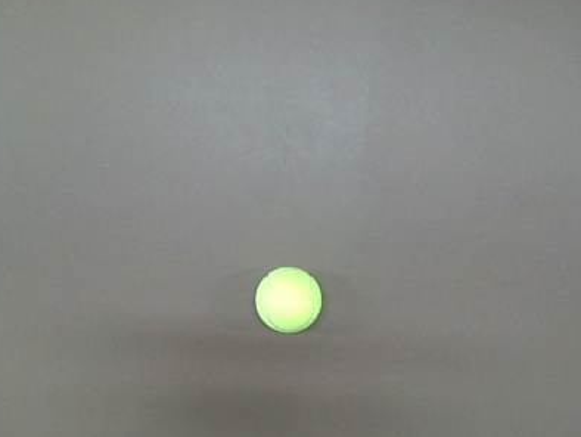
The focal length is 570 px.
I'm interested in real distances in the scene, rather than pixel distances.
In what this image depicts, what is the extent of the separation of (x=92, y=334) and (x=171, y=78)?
0.935 ft

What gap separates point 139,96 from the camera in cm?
60.3

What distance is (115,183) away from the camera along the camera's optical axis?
60.7cm

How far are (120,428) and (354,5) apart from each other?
514mm

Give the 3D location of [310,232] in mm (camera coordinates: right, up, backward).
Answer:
(21, -15, -605)

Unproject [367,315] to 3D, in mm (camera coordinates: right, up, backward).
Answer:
(83, -103, -606)

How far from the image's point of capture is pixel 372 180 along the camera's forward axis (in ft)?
1.974

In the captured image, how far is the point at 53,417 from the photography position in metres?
0.614

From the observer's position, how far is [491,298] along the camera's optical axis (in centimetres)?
60.2

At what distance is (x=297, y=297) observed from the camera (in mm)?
555

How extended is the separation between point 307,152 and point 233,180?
8.3 centimetres

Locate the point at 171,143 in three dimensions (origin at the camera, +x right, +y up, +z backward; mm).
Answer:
(-125, 78, -605)

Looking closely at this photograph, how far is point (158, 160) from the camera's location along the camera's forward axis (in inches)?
23.84

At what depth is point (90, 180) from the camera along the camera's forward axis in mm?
607

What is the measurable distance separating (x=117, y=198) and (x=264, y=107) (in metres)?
0.183

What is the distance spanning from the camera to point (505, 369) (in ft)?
1.976

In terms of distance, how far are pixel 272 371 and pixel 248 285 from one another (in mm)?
96

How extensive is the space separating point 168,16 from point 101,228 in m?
0.231
